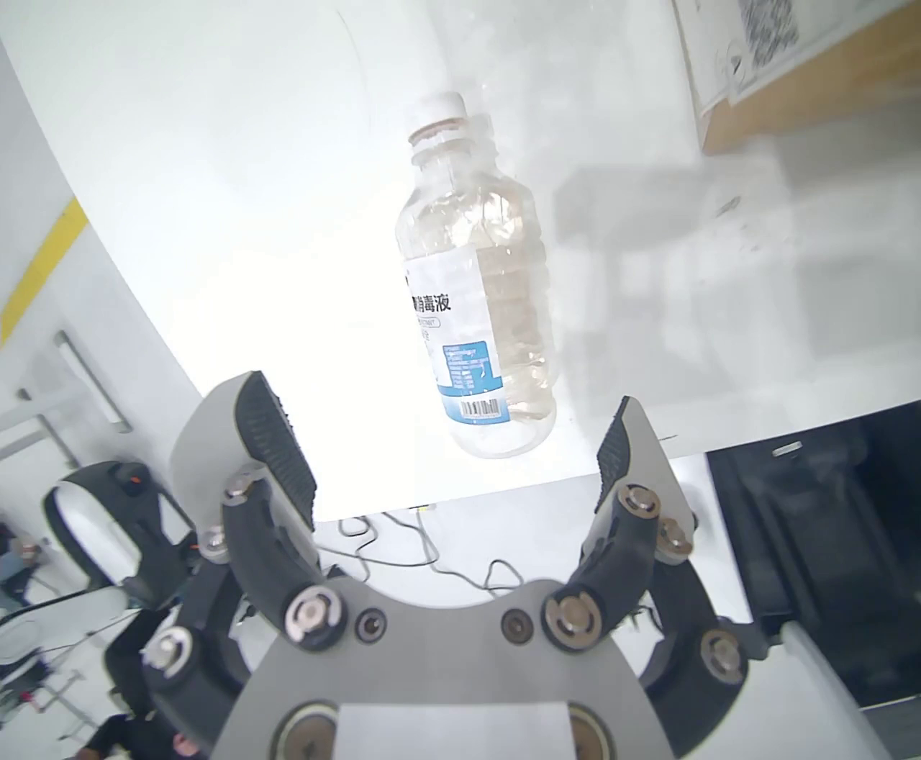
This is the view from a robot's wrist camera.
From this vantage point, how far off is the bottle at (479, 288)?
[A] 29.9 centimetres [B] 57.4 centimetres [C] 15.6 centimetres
[C] 15.6 centimetres
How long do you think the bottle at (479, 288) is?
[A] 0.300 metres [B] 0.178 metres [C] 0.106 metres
[B] 0.178 metres
